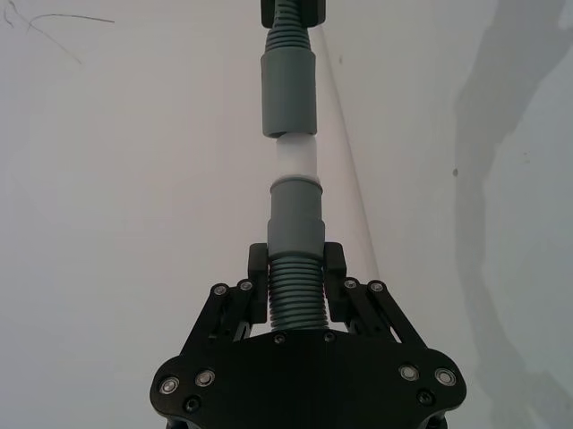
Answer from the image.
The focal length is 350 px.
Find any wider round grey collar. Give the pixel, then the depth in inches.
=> 288,94, 6.5 inches
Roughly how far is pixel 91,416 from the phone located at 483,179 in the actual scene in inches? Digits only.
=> No phone visible
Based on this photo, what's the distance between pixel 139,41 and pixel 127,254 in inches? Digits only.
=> 12.4
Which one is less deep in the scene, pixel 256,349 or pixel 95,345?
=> pixel 256,349
